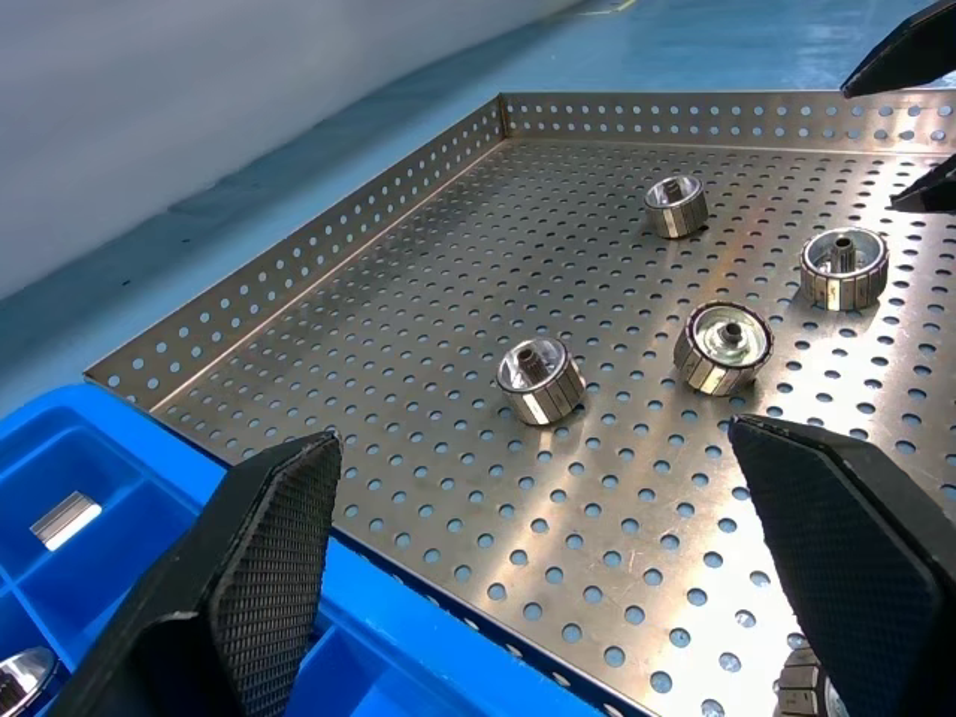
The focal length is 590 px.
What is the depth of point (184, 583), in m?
0.063
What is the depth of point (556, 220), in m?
0.430
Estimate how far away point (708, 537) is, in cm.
21.7
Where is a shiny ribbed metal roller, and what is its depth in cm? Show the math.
Location: (539, 374)
Opposite edges: (508, 400), (573, 360)
Size in pixels = √((573 - 508)² + (400 - 360)²) = 76 px
Actual size ≈ 3.6 cm
Depth = focal length × actual size / size in pixels = 590 × 3.6 / 76 = 27.9 cm
